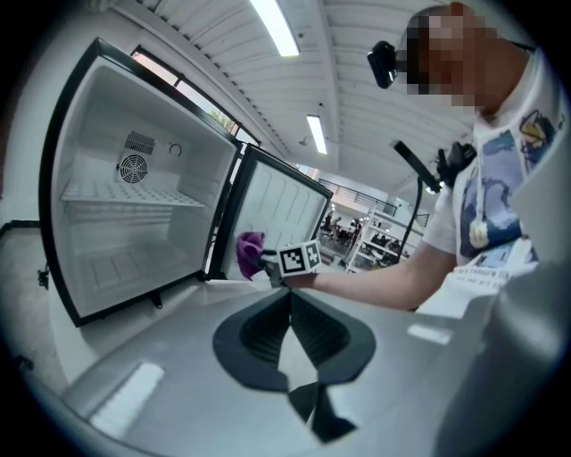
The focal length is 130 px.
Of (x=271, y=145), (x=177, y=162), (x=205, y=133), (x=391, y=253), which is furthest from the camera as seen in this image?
(x=271, y=145)

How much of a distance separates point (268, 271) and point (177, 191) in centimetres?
40.4

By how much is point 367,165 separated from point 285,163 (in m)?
3.479

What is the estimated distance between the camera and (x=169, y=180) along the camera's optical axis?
13.52 inches

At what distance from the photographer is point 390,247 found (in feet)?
9.464

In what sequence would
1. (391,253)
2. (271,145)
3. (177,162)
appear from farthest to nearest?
1. (271,145)
2. (391,253)
3. (177,162)

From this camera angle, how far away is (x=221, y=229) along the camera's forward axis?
362 mm

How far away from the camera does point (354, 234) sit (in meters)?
3.891

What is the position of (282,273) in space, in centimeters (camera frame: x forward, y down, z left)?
(29.0, 10.9, 1.1)

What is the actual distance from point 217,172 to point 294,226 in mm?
317

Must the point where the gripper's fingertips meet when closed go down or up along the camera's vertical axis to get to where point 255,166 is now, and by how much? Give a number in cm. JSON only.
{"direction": "up", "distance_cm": 21.2}

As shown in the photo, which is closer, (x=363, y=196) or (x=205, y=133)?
(x=205, y=133)

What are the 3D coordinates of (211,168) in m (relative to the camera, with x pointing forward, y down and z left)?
(0.353, -0.167, 0.223)

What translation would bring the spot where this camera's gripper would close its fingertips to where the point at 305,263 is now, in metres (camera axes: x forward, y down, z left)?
(0.165, 0.029, -0.031)

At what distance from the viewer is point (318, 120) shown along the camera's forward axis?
65.77 inches

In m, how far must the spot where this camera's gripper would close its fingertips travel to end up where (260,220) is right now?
0.329

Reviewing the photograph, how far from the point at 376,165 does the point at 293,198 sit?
132.65 inches

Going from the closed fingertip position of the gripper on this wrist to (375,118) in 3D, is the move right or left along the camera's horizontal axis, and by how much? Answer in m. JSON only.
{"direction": "right", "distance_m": 1.297}

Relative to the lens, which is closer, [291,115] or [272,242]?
[272,242]

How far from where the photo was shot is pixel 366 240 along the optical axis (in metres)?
3.079

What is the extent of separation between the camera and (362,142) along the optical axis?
2200 mm

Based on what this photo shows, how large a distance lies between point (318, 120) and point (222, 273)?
220.7 cm

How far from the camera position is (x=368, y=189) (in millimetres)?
4010

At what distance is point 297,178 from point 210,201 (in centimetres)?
28.6

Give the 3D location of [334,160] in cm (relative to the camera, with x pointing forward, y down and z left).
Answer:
(330.9, -172.4, -125.6)

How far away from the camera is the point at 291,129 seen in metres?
2.783

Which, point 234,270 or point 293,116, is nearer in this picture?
point 234,270
